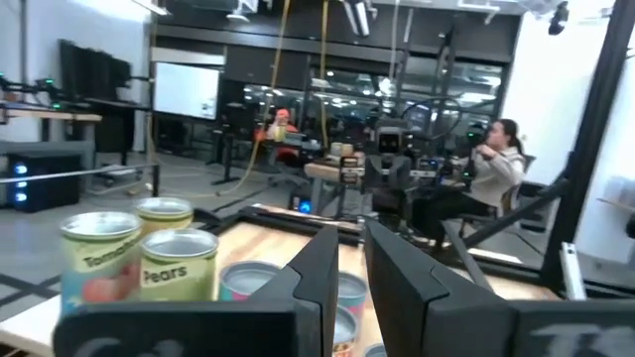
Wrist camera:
To be in line with the short can at <245, 276>, the fingertips should slide 8.2 cm left.
In camera coordinates, the short can at <245, 276> has a depth of 30.5 cm.
For the arm to point straight at the short can at <245, 276>, its up/down shift in the gripper's own frame is 13.3 cm down.
